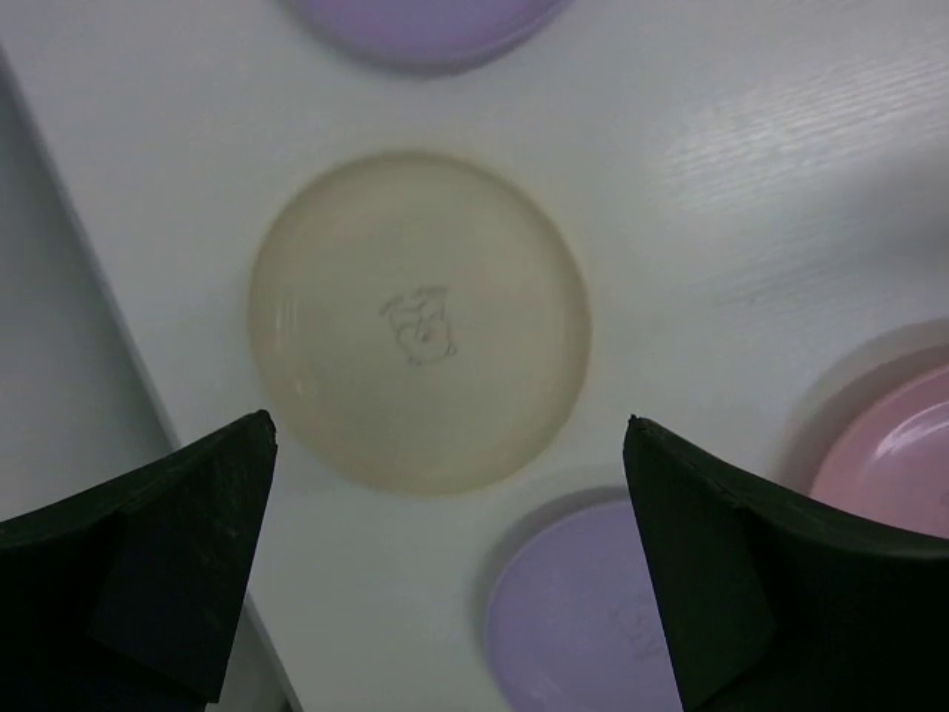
How far does the arm still need to advance before the fingertips are even with the pink plate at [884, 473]? Use centimeters.
7.3
Determine the left-right offset of the pink plate from the fingertips. Use centimeters. Count right as positive.
+23.3
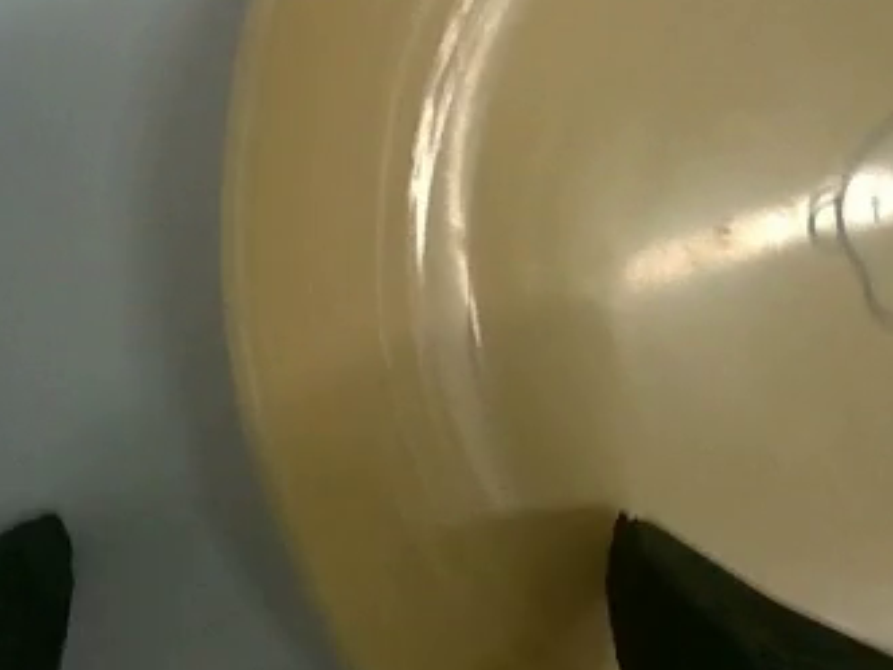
How far does the arm still need to advance before the fingertips are even with the cream plate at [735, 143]? Use centimeters.
3.8
Determine the left-right offset of the cream plate from the fingertips. Use centimeters. Count right as positive.
+5.4
